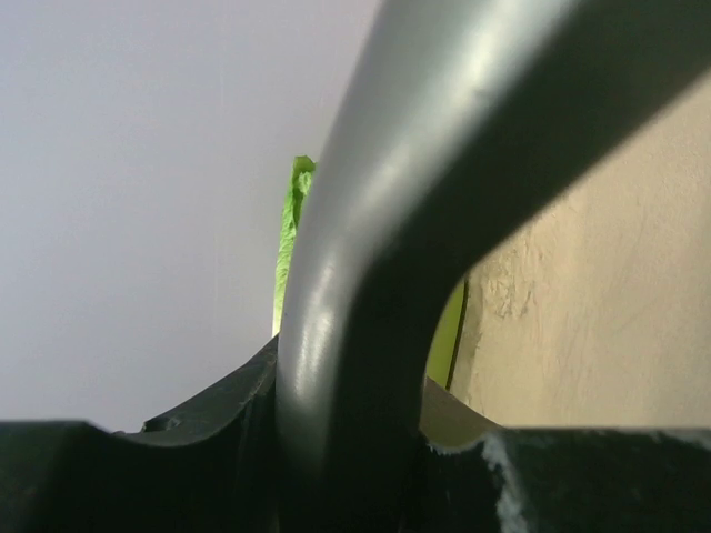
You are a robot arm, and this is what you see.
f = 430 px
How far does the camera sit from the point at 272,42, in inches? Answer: Close to 22.4 inches.
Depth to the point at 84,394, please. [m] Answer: I'd estimate 0.608 metres.
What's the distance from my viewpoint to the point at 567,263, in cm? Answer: 26.7 centimetres.
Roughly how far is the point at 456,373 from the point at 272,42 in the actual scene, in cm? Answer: About 47.9 centimetres.
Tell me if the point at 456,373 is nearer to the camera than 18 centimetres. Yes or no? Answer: No
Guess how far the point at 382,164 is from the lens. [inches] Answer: Around 2.2 inches.
